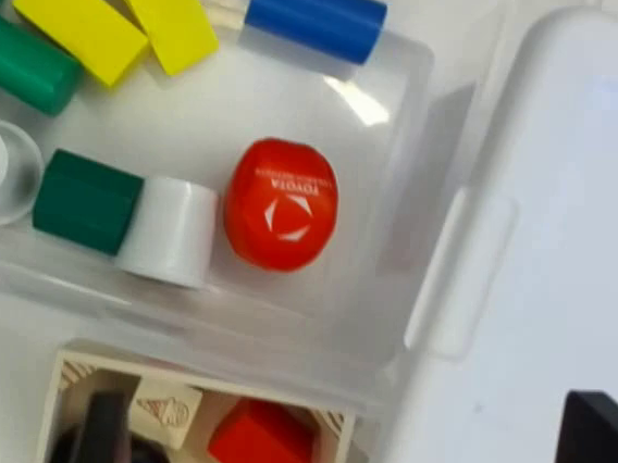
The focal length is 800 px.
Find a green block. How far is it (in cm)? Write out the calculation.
Pixel: (89, 192)
Opposite edges: (41, 186), (131, 218)
Size in pixels = sqrt((131 - 41)**2 + (218 - 186)**2) = 96 px
Real size ~ 4.2 cm
Distance from the camera = focal length * real size / size in pixels = 800 * 4.2 / 96 = 35.0 cm
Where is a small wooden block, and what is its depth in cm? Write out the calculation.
Pixel: (167, 401)
Opposite edges: (132, 399), (192, 422)
Size in pixels = sqrt((192 - 132)**2 + (422 - 399)**2) = 64 px
Real size ~ 3.1 cm
Distance from the camera = focal length * real size / size in pixels = 800 * 3.1 / 64 = 38.8 cm
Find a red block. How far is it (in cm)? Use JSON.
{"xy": [263, 439], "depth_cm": 37.3}
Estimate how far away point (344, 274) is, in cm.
39.4
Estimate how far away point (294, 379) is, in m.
0.39
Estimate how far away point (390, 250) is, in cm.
39.3
